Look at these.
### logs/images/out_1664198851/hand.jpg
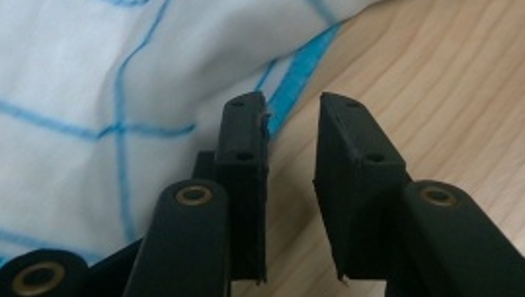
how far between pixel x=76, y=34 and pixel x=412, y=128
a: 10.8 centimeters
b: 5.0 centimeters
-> a
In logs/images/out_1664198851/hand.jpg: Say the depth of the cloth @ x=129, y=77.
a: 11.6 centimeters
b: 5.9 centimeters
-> a
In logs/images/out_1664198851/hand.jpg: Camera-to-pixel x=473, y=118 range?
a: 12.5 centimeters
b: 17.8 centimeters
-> a
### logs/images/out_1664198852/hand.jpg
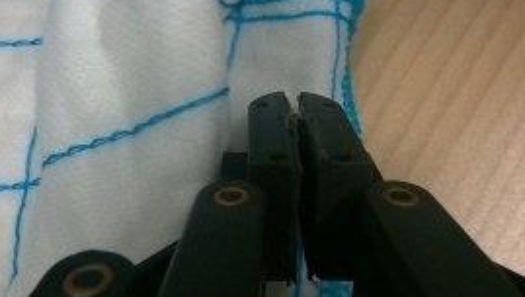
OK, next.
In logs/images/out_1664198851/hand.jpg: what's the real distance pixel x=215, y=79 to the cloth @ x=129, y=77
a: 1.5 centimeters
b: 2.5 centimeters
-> b
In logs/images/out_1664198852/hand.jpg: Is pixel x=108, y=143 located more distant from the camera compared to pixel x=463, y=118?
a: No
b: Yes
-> a
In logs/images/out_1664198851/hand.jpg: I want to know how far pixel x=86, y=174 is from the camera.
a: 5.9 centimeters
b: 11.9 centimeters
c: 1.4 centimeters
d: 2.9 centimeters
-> b
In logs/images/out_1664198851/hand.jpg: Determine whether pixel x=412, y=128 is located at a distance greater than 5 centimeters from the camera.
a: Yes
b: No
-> a
